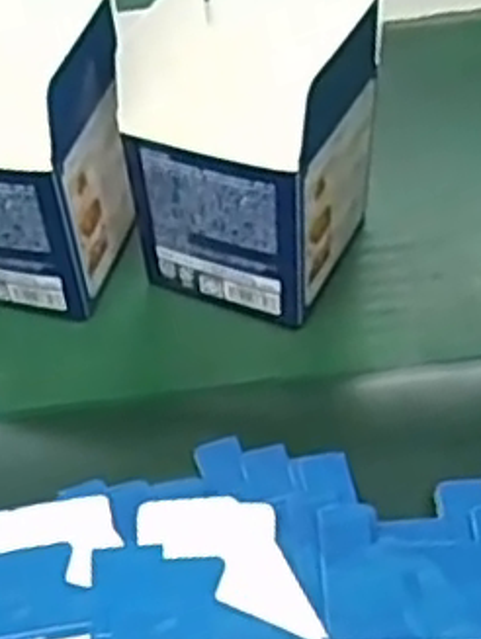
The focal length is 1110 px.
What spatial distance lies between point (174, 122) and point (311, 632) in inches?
8.39

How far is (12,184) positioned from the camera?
0.469m

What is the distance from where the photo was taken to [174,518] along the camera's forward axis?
435mm

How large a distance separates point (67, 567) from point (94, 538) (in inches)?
0.63

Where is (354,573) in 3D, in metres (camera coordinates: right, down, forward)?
(0.044, 0.097, 0.417)

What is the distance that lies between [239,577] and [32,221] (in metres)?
0.179

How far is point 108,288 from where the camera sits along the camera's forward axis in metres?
0.534

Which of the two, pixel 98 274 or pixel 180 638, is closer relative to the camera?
pixel 180 638

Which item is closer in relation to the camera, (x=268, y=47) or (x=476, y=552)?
(x=476, y=552)

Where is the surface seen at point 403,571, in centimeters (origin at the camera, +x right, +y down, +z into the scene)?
(6.2, 9.6, 41.8)

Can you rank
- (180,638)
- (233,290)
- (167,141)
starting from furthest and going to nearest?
(233,290) → (167,141) → (180,638)

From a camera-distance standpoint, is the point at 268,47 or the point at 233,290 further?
the point at 233,290

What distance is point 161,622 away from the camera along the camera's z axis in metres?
0.404

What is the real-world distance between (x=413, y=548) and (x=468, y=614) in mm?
34

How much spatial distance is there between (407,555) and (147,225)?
0.192m

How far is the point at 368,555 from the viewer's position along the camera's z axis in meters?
0.422

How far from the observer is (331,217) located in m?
0.503

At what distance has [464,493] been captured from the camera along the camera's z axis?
1.443 ft

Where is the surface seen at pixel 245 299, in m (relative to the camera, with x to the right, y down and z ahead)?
(0.002, -0.009, 0.514)

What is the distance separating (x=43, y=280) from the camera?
0.511 metres

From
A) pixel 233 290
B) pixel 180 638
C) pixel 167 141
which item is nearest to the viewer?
pixel 180 638

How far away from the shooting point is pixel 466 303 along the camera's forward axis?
51.9 centimetres
